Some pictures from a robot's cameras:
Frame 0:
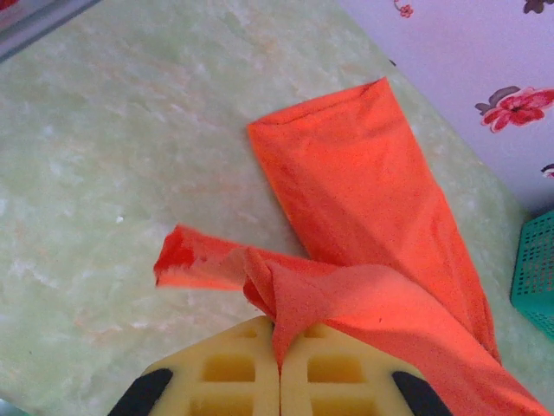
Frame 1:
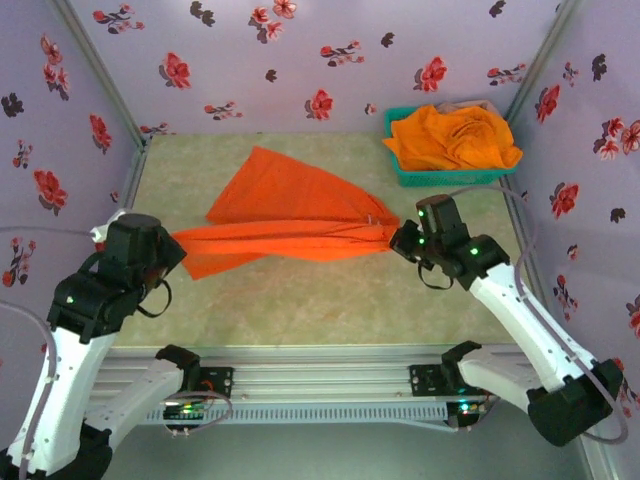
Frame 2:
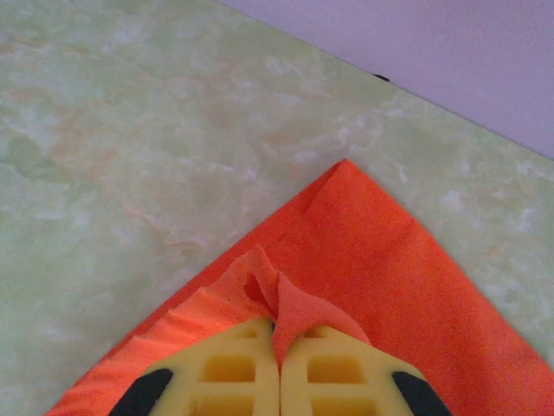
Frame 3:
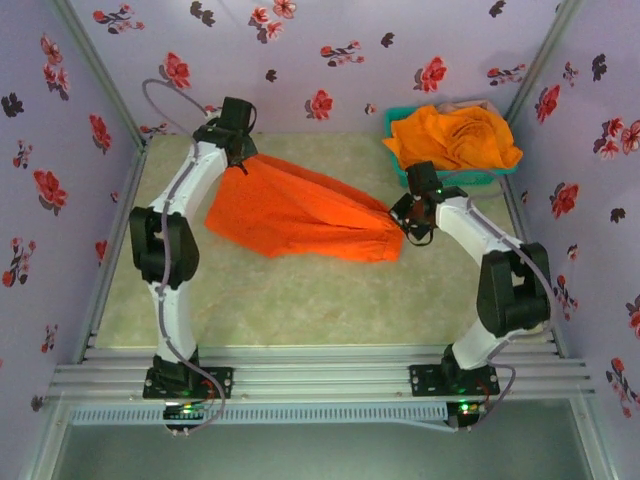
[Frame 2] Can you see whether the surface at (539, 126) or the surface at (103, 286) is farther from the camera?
The surface at (539, 126)

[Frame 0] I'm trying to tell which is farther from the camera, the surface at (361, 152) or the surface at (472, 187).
The surface at (472, 187)

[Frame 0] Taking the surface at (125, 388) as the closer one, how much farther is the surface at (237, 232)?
91 millimeters

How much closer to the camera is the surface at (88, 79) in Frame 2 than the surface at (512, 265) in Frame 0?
369 millimeters

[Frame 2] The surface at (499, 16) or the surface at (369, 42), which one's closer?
The surface at (499, 16)

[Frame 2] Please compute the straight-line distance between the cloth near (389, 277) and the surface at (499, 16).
202 millimeters

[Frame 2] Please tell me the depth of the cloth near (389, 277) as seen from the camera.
271 millimeters

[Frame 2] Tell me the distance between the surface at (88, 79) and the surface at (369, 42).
246 millimeters

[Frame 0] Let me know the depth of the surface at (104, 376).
316 millimeters

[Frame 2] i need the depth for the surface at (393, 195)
299 millimeters

